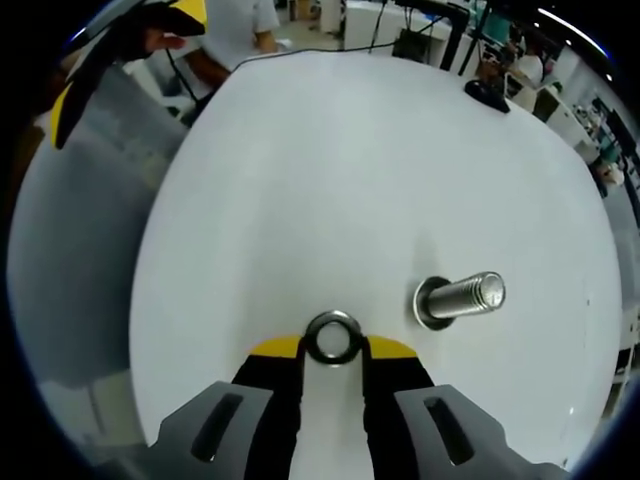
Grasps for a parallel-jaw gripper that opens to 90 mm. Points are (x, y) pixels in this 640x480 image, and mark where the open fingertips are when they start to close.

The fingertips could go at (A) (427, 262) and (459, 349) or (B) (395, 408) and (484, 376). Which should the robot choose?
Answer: A

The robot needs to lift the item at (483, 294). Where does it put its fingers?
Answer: [[446, 248], [459, 353]]

